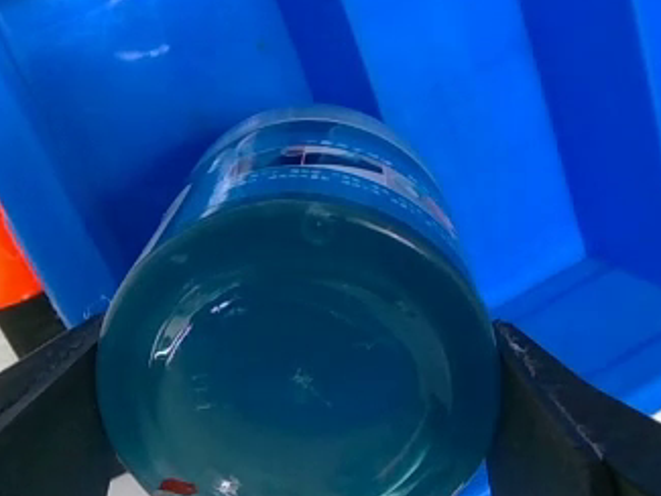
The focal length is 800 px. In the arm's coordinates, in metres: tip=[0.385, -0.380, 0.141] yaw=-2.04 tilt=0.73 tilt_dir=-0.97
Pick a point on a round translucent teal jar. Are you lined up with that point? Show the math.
Round translucent teal jar: pixel (297, 362)
Going straight down, the gripper lands at: (301, 335)
Offset right in the picture ≈ -0.010 m
Offset up in the picture ≈ 0.007 m, after correcting for the viewing angle (in raw pixels, the point is below the landing spot)
Picture right, in the arm's axes = (cos(yaw), sin(yaw)) = (cos(-2.04), sin(-2.04)) = (-0.452, -0.892)
Picture up, in the arm's axes = (-sin(yaw), cos(yaw)) = (0.892, -0.452)
Move = offset right * picture right + offset up * picture up = -0.010 * (-0.452, -0.892) + 0.007 * (0.892, -0.452) = (0.011, 0.006) m
Goal = tip + move = (0.385, -0.380) + (0.011, 0.006) = (0.396, -0.374) m
Distance to move = sqrt(0.011^2 + 0.006^2) = 0.013 m
Lined up (within 0.02 m)? 0.013 < 0.02, so yes
